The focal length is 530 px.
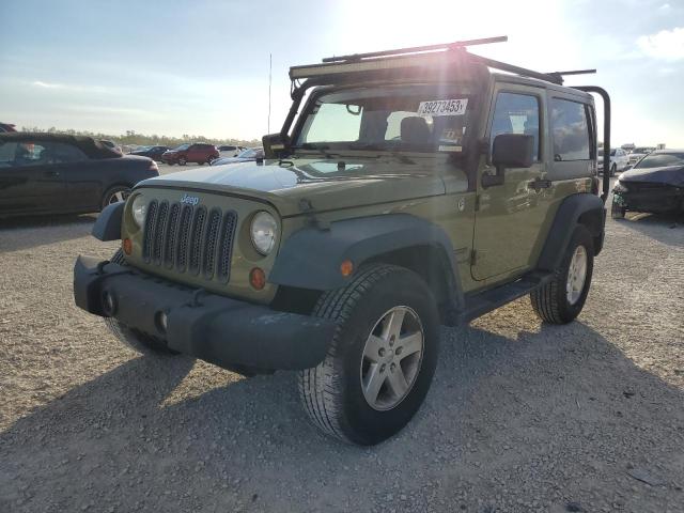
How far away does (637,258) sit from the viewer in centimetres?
769

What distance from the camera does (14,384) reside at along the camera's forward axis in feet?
11.4

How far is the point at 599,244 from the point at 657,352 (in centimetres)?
123

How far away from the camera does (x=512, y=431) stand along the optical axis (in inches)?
118

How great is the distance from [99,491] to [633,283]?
5.93 m

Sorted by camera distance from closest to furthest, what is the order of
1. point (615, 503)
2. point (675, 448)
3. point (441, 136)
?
1. point (615, 503)
2. point (675, 448)
3. point (441, 136)

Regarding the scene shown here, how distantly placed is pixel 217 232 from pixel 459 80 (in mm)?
1929

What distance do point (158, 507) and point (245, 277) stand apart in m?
1.09

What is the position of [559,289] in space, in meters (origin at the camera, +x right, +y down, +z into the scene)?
(1.82, 0.27, 4.46)

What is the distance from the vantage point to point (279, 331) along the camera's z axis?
2240 mm

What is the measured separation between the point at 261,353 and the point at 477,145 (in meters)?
1.92

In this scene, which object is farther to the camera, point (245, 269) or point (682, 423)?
point (682, 423)

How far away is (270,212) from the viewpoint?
252 centimetres

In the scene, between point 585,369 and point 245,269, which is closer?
point 245,269

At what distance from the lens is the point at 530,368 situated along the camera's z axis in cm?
387

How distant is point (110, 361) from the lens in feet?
12.6

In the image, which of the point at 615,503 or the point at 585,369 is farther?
the point at 585,369

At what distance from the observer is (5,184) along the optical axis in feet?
28.5

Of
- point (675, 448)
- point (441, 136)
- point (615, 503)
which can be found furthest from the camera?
point (441, 136)

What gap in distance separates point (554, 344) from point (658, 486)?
6.10 feet

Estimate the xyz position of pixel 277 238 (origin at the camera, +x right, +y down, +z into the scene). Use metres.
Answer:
(-0.30, -0.08, 2.48)

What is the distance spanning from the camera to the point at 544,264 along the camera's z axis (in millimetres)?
4246

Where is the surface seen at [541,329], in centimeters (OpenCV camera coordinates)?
(175, 64, 469)
